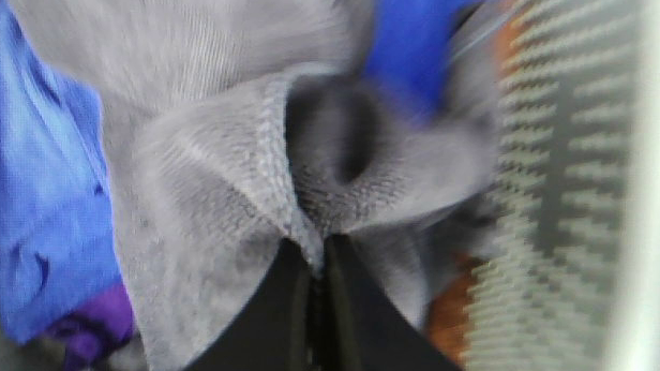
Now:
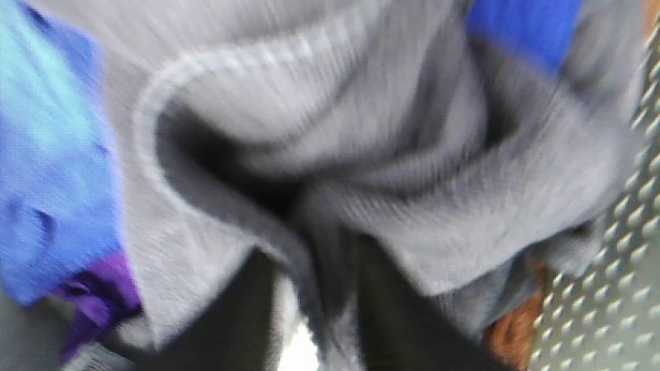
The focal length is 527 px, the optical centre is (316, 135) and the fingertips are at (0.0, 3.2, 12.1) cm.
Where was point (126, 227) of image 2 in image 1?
[119, 252]
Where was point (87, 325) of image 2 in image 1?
[78, 360]
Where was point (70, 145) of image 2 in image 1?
[68, 194]
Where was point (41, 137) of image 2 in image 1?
[43, 189]
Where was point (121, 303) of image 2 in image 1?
[109, 338]
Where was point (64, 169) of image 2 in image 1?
[62, 216]
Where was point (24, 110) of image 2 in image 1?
[31, 167]
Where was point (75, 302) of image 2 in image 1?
[65, 342]
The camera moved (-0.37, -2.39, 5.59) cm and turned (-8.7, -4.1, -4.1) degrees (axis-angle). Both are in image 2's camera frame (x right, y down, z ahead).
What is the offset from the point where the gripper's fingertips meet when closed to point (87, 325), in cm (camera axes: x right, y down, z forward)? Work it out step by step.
Same point in image 1: (78, 360)
Lens distortion: small
Corrected for the turn = (78, 360) rotated by (8.7, 4.1, 4.1) degrees = (121, 251)
Disparity in y = 251 - 325 = -74 px
Pixels from centre = 251 - 135 = 116 px
Depth = (focal length * move down - pixels from centre * move ahead) / disparity = (527 * (-2.39) - 116 * 5.59) / (-74) = (-1259.53 - 648.44) / (-74) = -1907.97 / (-74) = 25.8 cm
Right of the camera ≈ -11.1 cm
Down from the camera ≈ 9.2 cm
Offset = (right, down, depth) - fingertips = (-11.1, 9.2, 25.8) - (0.0, 3.2, 12.1) = (-11.1, 6.0, 13.7) cm
Would closing now pinch that exact spot? no
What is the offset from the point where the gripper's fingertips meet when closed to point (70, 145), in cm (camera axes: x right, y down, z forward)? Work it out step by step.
Same point in image 1: (68, 194)
Lens distortion: small
Corrected for the turn = (68, 194) rotated by (8.7, 4.1, 4.1) degrees = (113, 97)
Disparity in y = 97 - 145 = -48 px
Pixels from centre = 97 - 135 = -38 px
Depth = (focal length * move down - pixels from centre * move ahead) / disparity = (527 * (-2.39) - (-38) * 5.59) / (-48) = (-1259.53 - (-212.42)) / (-48) = -1047.11 / (-48) = 21.8 cm
Right of the camera = (x - centre x) * depth / focal length = (70 - 316) * 21.8 / 527 = -10.2 cm
Down from the camera = (y - centre y) * depth / focal length = (145 - 135) * 21.8 / 527 = 0.4 cm
Offset = (right, down, depth) - fingertips = (-10.2, 0.4, 21.8) - (0.0, 3.2, 12.1) = (-10.2, -2.8, 9.7) cm
Would closing now pinch that exact spot? no
